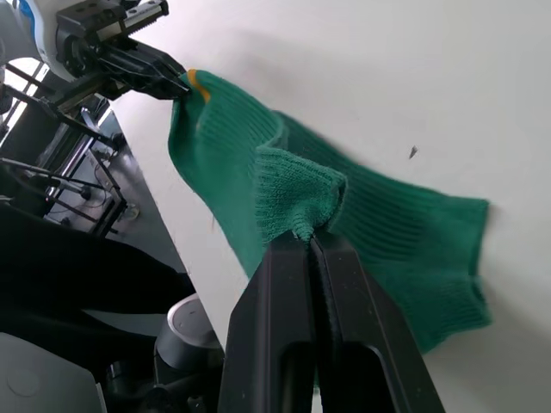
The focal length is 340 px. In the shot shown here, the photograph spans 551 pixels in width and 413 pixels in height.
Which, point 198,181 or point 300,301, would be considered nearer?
point 300,301

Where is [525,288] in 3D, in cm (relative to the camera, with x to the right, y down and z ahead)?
(9.8, 3.3, 13.1)

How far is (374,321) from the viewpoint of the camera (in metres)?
0.06

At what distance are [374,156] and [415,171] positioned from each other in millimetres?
27

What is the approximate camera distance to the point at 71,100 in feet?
0.73

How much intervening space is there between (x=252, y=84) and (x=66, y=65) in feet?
0.47

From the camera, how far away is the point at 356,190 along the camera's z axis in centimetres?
18.1

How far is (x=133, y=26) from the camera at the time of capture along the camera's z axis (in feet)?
0.83

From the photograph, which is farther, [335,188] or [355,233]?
[355,233]

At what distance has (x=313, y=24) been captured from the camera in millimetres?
274

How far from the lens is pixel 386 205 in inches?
6.64

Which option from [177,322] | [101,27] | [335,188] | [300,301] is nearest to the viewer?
[300,301]

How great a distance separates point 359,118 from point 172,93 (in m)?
0.12

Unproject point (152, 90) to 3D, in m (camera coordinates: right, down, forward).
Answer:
(-0.082, -0.076, 0.224)

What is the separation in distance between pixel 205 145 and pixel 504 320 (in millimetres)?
180

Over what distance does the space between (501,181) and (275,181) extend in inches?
4.29

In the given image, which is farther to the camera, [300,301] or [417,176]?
[417,176]

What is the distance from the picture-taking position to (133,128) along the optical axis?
41.9cm

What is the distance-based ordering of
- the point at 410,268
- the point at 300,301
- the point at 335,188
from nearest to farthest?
the point at 300,301 < the point at 335,188 < the point at 410,268

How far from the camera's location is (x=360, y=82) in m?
0.22

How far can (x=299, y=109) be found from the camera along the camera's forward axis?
246 millimetres

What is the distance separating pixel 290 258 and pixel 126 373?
1.772ft

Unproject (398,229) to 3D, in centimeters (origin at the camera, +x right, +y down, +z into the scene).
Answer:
(5.8, 1.2, 16.1)
